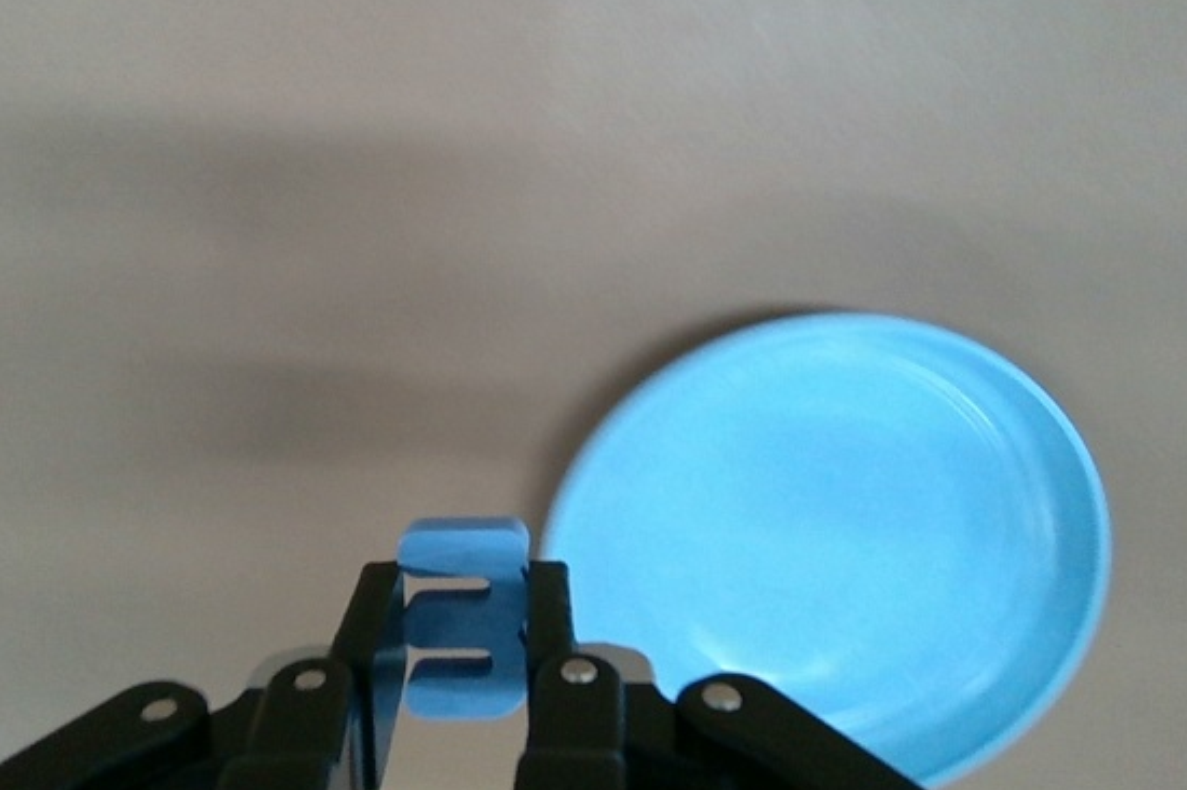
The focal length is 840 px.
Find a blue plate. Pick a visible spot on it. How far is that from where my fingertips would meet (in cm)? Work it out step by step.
Where the fingertips would meet: at (463, 609), depth ≈ 16.4 cm
Blue plate: at (842, 508), depth ≈ 30.4 cm
Ahead = object depth - fingertip depth = 30.4 - 16.4 = 14.0 cm
Right of the fingertips ≈ 12.9 cm
Down from the fingertips ≈ 1.4 cm
Total distance = √(ahead² + right² + down²) = √(14.0² + 12.9² + 1.4²) = 19.1 cm
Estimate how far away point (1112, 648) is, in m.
0.323
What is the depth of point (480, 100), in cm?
27.4
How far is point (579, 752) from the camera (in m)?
0.094
